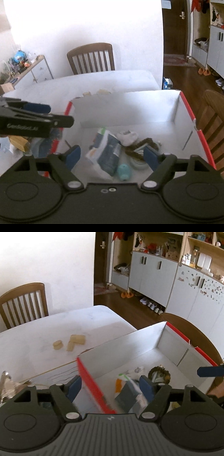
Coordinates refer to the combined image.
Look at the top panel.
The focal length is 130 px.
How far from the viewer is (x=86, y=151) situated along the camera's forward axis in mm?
318

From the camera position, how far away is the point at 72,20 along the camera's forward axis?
3.180ft

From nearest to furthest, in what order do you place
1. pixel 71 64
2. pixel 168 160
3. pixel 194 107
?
pixel 168 160 → pixel 71 64 → pixel 194 107

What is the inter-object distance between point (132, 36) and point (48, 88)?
92.9 cm

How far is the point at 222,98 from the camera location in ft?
1.126

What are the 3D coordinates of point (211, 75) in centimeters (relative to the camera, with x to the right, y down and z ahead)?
(189.6, -73.8, 184.3)

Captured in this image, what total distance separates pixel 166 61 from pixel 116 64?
1575mm

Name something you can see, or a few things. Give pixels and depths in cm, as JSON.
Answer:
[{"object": "white tooth-shaped plush", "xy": [127, 136], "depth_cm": 29.8}, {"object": "teal toy", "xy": [124, 172], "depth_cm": 24.5}, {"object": "dark blue pouch", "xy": [108, 151], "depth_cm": 27.0}, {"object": "box", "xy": [190, 136], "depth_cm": 22.7}]

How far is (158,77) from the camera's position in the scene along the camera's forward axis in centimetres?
138.2

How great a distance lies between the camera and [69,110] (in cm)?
29.6

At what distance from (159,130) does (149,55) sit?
1.114m

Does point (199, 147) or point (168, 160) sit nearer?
point (168, 160)

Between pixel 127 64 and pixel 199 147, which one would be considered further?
pixel 127 64

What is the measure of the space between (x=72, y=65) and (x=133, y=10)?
80.5 cm

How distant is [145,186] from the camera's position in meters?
0.054

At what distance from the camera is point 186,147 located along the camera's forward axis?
0.249m

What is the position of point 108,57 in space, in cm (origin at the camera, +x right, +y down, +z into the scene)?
(-3.6, -53.9, 119.9)

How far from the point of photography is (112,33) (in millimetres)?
1073
